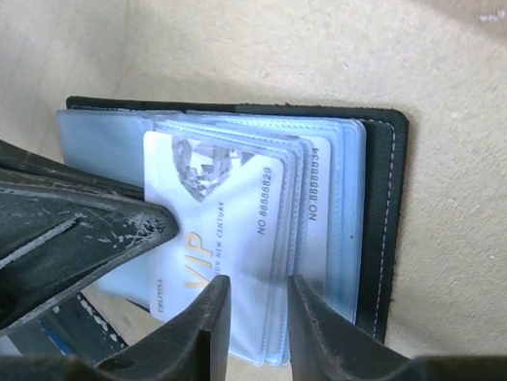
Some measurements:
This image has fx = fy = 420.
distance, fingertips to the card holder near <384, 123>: 6.7 centimeters.
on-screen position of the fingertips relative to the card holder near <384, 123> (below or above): Below.
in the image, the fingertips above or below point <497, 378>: Above.
